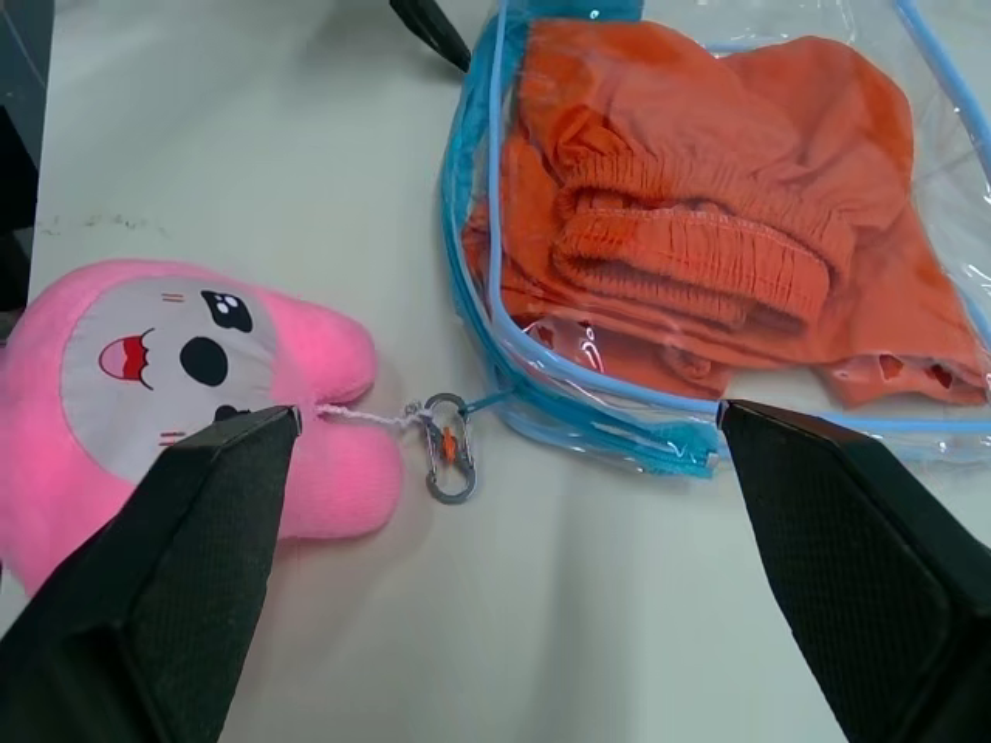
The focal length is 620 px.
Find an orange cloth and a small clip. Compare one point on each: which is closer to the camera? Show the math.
Orange cloth: at (709, 215), depth ≈ 20.3 cm
Small clip: at (449, 449), depth ≈ 18.2 cm
Compare the depths: 18.2 < 20.3
Closer: small clip
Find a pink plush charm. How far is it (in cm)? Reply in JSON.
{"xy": [132, 355], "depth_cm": 13.5}
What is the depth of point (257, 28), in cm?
34.8
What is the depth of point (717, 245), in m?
0.197
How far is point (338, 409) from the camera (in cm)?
17.6
